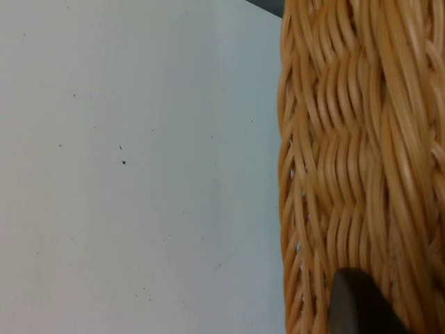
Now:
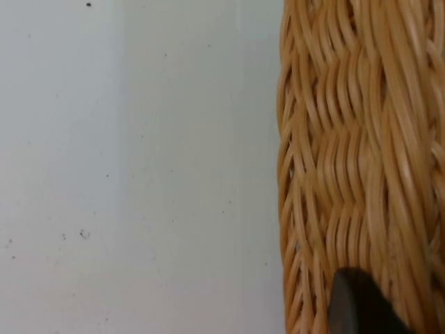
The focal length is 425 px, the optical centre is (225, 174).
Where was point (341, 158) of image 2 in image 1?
moved
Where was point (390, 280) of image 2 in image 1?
moved
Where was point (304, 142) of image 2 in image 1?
moved
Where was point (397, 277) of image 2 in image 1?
moved
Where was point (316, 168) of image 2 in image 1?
moved
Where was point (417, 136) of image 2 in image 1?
moved
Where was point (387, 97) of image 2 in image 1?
moved
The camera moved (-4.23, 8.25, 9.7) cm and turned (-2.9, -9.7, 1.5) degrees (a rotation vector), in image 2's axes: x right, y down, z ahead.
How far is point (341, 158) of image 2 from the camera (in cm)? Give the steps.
Same point in image 1: it moved, so can't triangulate
Estimated depth ~ 11.7 cm
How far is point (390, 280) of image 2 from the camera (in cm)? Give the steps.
Same point in image 1: it moved, so can't triangulate
Estimated depth ~ 9.7 cm
